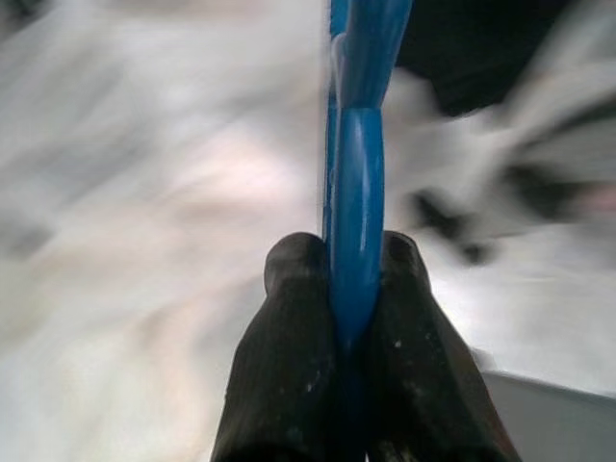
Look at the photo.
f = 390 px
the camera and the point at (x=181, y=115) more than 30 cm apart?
Yes.
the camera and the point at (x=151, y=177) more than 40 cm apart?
Yes.
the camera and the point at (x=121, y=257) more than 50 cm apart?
Yes.
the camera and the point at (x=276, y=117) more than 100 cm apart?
No.
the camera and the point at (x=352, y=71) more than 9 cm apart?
No.
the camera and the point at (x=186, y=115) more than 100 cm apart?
No.
